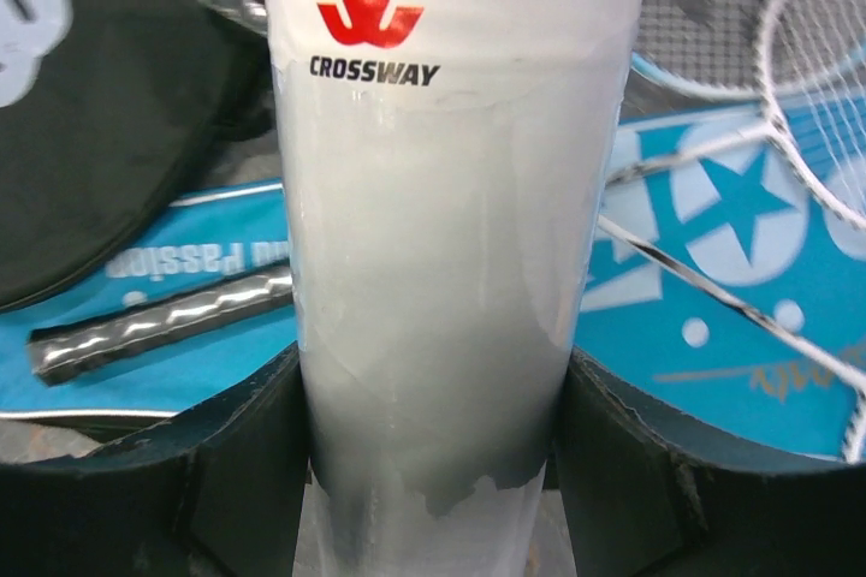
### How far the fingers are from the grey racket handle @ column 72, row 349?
20.3 cm

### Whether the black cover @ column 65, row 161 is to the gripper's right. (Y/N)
N

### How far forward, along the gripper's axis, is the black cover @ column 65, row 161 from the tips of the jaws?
12.5 cm

